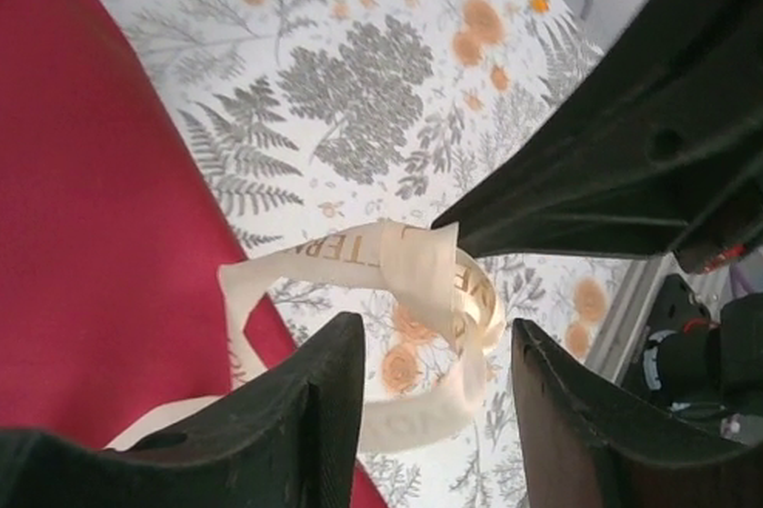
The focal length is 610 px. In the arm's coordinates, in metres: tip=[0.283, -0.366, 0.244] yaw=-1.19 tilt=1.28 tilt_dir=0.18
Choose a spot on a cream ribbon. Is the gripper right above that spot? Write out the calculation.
Cream ribbon: at (417, 264)
Spot straight below the gripper: (209, 407)
Error right in the image ≈ 0.010 m
Error up in the image ≈ 0.025 m
Image right, in the arm's axes = (cos(yaw), sin(yaw)) = (cos(-1.19), sin(-1.19)) = (0.372, -0.928)
Image up, in the arm's axes = (-sin(yaw), cos(yaw)) = (0.928, 0.372)
Move = error right × image right + error up × image up = 0.010 × (0.372, -0.928) + 0.025 × (0.928, 0.372) = (0.027, 0.000) m
New position = tip + move = (0.283, -0.366) + (0.027, 0.000) = (0.310, -0.366) m
Distance to move = √(0.027² + 0.000²) = 0.027 m
Lined up (within 0.02 m)? 0.027 ≥ 0.02, so no
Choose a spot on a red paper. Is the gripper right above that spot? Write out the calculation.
Red paper: at (88, 235)
Spot straight below the gripper: (209, 407)
Error right in the image ≈ -0.075 m
Error up in the image ≈ 0.070 m
Image right, in the arm's axes = (cos(yaw), sin(yaw)) = (cos(-1.19), sin(-1.19)) = (0.372, -0.928)
Image up, in the arm's axes = (-sin(yaw), cos(yaw)) = (0.928, 0.372)
Move = error right × image right + error up × image up = -0.075 × (0.372, -0.928) + 0.070 × (0.928, 0.372) = (0.037, 0.096) m
New position = tip + move = (0.283, -0.366) + (0.037, 0.096) = (0.320, -0.270) m
Distance to move = √(0.037² + 0.096²) = 0.103 m
Lined up (within 0.02 m)? 0.103 ≥ 0.02, so no
